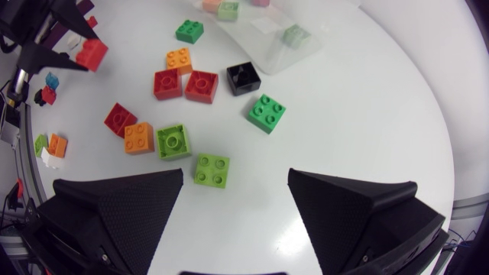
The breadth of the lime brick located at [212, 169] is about three centimetres.
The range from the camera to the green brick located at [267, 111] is nineteen centimetres.
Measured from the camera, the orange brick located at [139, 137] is seventeen centimetres away.
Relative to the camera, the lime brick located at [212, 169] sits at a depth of seventeen centimetres.
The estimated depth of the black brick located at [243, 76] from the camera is twenty centimetres.
